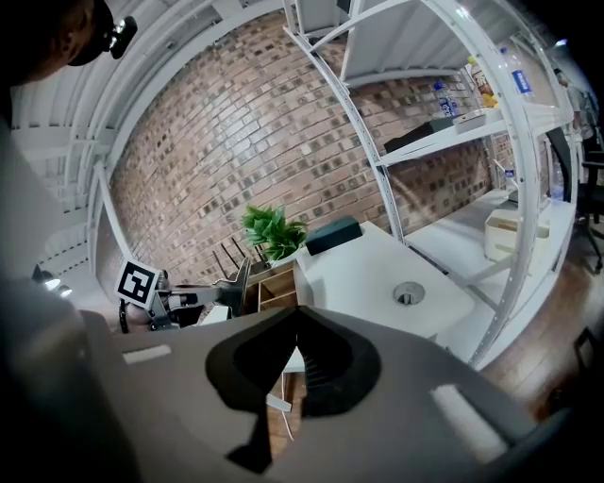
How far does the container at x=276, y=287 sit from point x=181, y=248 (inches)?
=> Somewhere around 38.8 inches.
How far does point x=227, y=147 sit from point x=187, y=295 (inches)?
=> Somewhere around 29.6 inches.
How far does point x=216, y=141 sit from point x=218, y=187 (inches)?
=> Somewhere around 10.1 inches.
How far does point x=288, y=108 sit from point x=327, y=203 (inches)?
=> Somewhere around 20.0 inches.
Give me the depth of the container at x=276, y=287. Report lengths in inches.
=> The container at x=276, y=287 sits about 13.3 inches away.
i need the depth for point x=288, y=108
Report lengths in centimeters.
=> Estimated at 54.5 centimeters.
